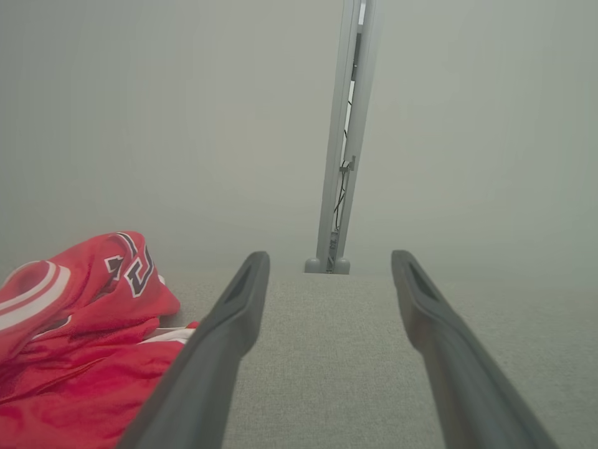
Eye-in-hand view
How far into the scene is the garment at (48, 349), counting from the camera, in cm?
~22.0 centimetres
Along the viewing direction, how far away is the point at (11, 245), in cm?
~76.1 centimetres
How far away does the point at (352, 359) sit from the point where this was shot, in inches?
~11.4 inches
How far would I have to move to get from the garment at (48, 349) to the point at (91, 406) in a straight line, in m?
~0.058 metres
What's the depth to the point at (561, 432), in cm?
~21.6 centimetres
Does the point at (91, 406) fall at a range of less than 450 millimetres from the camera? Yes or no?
yes
